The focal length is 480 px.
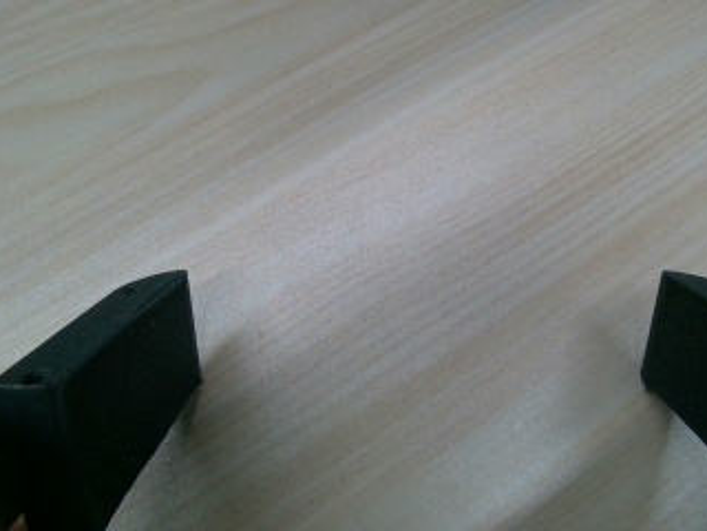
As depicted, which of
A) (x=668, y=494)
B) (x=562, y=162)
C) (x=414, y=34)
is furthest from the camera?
(x=414, y=34)

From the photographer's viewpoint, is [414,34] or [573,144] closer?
[573,144]

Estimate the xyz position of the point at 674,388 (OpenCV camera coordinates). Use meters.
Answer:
(0.061, 0.023, 0.088)

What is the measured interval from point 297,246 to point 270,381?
41 millimetres

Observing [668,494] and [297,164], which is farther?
[297,164]

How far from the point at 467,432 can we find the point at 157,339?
7.7 cm

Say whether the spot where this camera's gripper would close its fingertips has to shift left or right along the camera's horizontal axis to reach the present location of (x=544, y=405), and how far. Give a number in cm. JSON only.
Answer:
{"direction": "right", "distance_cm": 3.4}

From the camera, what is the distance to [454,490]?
113 mm

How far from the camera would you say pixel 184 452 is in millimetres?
100

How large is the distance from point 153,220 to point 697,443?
155 millimetres

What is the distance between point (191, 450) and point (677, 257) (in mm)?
143

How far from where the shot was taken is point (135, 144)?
169 mm

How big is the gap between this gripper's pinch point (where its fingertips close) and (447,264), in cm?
3.3

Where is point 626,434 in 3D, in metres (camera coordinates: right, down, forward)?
(0.069, 0.043, 0.117)

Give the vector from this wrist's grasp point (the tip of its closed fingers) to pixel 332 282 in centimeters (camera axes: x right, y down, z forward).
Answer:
(-2.1, -0.3, 2.8)

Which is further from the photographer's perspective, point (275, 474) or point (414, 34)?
point (414, 34)

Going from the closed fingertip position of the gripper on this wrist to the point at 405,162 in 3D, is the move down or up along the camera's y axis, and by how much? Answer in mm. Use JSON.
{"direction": "up", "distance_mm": 42}

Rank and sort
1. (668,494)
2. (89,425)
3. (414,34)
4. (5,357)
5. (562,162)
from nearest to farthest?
(89,425) < (668,494) < (5,357) < (562,162) < (414,34)

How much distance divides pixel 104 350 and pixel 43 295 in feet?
0.304

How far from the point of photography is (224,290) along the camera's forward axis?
0.463ft

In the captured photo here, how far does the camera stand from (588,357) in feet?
0.416

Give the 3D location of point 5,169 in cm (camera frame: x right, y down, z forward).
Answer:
(-11.8, -3.3, 16.7)

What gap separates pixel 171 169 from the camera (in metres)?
0.164

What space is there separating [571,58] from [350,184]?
0.344 ft

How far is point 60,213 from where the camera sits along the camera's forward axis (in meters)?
0.157

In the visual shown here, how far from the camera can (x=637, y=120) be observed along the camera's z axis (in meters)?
0.166

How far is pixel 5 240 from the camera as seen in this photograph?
0.153 metres
